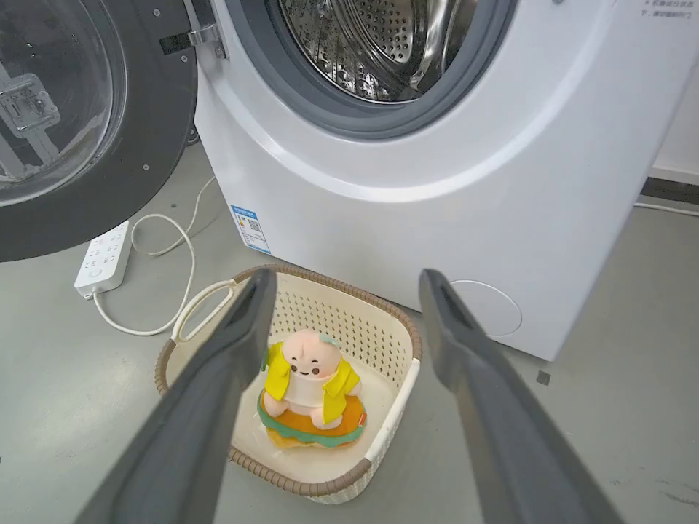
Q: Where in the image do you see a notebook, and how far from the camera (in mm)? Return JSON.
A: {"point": null, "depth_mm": null}
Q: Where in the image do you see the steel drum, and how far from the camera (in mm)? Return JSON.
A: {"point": [383, 44], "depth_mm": 727}
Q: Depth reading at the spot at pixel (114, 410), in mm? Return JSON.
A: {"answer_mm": 559}
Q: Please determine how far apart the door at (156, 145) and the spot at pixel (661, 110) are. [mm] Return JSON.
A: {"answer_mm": 539}
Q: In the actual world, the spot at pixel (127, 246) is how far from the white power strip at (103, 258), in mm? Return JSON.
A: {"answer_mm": 64}
